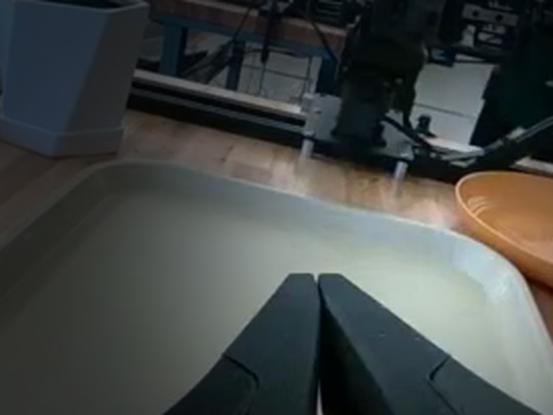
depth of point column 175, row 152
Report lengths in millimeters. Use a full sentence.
Seen from the camera, point column 175, row 152 lies at a depth of 668 millimeters.
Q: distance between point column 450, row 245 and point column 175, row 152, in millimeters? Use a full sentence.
Point column 175, row 152 lies at a distance from point column 450, row 245 of about 289 millimeters.
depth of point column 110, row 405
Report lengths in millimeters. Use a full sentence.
The camera sees point column 110, row 405 at a depth of 327 millimeters.
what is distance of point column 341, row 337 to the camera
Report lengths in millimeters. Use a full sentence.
From the viewpoint of this photo, point column 341, row 337 is 84 millimeters away.
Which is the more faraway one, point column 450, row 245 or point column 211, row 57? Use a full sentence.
Between point column 211, row 57 and point column 450, row 245, the one that lies farther from the camera is point column 211, row 57.
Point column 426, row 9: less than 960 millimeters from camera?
yes
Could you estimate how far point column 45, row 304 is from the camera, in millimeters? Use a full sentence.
The depth of point column 45, row 304 is 393 millimeters.
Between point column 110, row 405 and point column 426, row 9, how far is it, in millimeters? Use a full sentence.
Point column 426, row 9 and point column 110, row 405 sit about 380 millimeters from each other.
